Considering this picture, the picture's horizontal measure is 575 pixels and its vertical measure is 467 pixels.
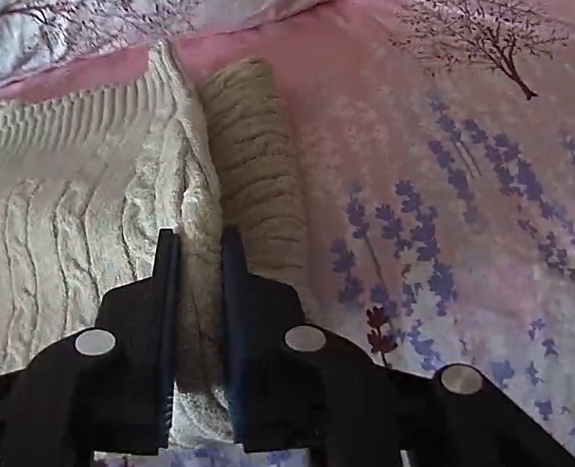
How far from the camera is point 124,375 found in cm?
7.7

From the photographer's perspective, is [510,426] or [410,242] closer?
[510,426]

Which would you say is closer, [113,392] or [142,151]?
[113,392]

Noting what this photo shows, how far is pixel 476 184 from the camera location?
211mm

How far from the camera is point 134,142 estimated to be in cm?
22.9

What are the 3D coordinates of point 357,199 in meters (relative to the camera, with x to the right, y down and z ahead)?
(0.030, -0.014, 0.218)

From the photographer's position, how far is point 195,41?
0.992ft

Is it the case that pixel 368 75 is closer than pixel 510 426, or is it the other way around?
pixel 510 426

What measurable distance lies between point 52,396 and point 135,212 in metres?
0.131

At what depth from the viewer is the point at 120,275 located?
7.02 inches

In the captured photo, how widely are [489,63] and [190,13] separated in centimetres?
17.5

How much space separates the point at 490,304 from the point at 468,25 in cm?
17.8

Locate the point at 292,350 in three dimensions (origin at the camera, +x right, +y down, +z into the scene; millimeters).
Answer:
(1, 20, 83)

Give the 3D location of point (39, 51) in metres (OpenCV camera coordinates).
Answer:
(-0.156, -0.112, 0.278)

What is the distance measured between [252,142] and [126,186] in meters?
0.056

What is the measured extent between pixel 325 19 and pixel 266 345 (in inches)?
10.46

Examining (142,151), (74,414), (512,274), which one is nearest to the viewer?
(74,414)

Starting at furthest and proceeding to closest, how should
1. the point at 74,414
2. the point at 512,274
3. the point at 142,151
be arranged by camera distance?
the point at 142,151 > the point at 512,274 > the point at 74,414

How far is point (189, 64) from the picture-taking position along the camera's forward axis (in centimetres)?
29.1

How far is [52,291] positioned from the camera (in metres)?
0.178

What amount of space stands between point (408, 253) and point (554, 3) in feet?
0.686

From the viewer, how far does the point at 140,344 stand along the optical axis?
83 millimetres

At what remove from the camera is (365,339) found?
0.593 feet
